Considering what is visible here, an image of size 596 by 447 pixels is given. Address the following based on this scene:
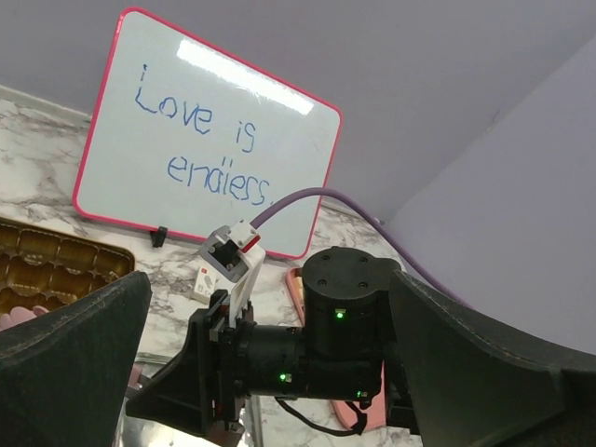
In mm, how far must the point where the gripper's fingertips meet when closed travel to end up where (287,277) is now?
616

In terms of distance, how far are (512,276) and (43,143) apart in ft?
3.127

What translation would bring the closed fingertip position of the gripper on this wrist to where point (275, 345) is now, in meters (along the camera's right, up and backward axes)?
(-0.007, -0.075, -0.168)

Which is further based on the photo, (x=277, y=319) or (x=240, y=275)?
(x=277, y=319)

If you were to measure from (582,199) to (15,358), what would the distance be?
0.994 meters

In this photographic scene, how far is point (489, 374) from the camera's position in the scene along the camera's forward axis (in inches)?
3.09

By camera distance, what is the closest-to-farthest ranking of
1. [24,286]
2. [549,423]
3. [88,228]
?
[549,423]
[24,286]
[88,228]

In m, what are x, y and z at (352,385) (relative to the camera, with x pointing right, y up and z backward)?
(0.041, -0.121, -0.301)

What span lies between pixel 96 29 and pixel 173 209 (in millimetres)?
310

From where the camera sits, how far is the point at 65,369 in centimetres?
8.9

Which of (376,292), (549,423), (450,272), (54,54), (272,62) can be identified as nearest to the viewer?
(549,423)

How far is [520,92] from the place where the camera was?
0.966 meters

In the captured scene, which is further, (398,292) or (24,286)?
(24,286)

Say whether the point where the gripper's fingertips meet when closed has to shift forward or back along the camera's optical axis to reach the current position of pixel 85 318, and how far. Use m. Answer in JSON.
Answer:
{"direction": "back", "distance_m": 0.051}

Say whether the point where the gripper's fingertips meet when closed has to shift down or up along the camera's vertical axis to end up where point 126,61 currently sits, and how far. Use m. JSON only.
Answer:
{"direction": "up", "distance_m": 0.245}

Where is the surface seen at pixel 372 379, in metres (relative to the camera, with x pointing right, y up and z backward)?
(0.056, -0.117, -0.302)

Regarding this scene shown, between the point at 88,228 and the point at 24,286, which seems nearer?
the point at 24,286

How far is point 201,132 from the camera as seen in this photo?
24.81 inches

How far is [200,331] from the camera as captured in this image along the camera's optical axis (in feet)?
0.982

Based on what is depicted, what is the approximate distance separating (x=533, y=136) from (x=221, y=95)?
2.402 feet

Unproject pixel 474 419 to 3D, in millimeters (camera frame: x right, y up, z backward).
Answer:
(37, -41, -84)

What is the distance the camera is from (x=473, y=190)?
1.030 meters

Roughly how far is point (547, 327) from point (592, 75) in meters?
0.541

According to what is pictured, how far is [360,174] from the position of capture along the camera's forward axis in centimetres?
103.8

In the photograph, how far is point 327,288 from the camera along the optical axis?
10.55 inches

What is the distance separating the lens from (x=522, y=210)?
922mm

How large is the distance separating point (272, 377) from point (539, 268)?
0.771 meters
